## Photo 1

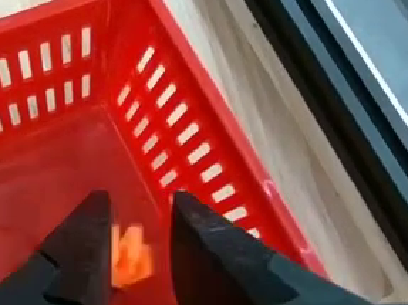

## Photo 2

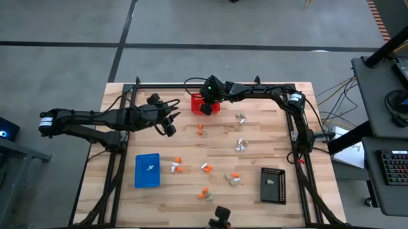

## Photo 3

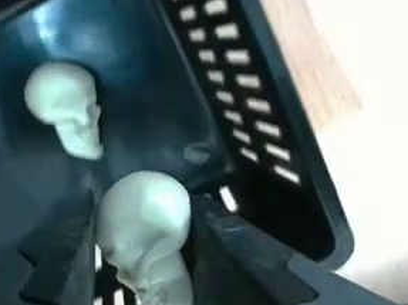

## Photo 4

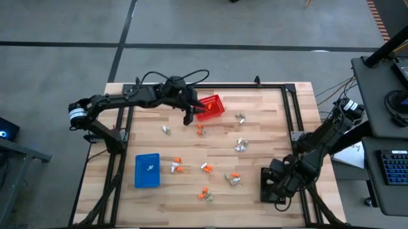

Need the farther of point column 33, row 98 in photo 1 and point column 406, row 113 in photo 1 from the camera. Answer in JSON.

{"estimate": "point column 406, row 113 in photo 1"}

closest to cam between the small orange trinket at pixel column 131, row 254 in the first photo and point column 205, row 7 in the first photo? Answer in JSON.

{"estimate": "small orange trinket at pixel column 131, row 254 in the first photo"}

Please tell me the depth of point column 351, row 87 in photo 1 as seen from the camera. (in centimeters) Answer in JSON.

{"estimate_cm": 20.3}

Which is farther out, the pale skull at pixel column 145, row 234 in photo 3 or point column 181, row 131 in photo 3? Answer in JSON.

{"estimate": "point column 181, row 131 in photo 3"}

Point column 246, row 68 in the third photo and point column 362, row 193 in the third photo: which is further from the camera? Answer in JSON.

{"estimate": "point column 362, row 193 in the third photo"}

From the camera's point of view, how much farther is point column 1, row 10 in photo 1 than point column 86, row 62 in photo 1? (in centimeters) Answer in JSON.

{"estimate_cm": 2.9}

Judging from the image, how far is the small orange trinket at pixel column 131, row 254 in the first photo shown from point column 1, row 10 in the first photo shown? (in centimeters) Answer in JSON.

{"estimate_cm": 11.4}

